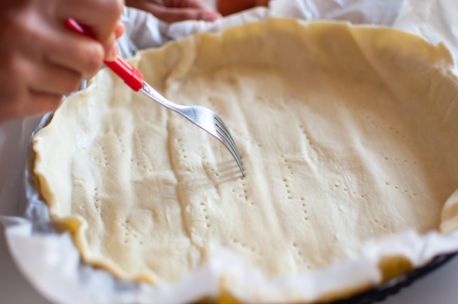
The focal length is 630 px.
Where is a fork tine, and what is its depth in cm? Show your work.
Position in the image: (229, 147)
Endpoints: (215, 123), (244, 175)
Span in the image = √((244 - 215)² + (175 - 123)²) = 60 px
True span ≈ 4.7 cm
Depth = focal length × true span / span in the image = 630 × 4.7 / 60 = 49.4 cm
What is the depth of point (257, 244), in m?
0.44
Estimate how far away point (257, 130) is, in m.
0.53
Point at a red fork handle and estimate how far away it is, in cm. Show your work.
Position in the image: (115, 64)
Endpoints: (67, 19), (142, 86)
Span in the image = √((142 - 67)² + (86 - 19)²) = 101 px
True span ≈ 7.1 cm
Depth = focal length × true span / span in the image = 630 × 7.1 / 101 = 44.3 cm
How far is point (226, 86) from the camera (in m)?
0.59
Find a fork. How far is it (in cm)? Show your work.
Position in the image: (185, 111)
Endpoints: (65, 25), (244, 171)
Span in the image = √((244 - 65)² + (171 - 25)²) = 231 px
True span ≈ 17.8 cm
Depth = focal length × true span / span in the image = 630 × 17.8 / 231 = 48.5 cm
